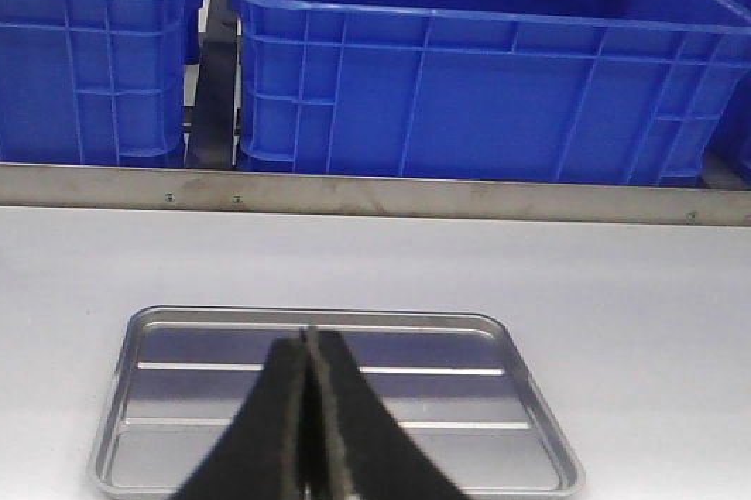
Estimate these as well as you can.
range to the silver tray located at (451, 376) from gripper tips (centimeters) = 32
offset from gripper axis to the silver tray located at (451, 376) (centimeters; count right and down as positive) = [9, 17]
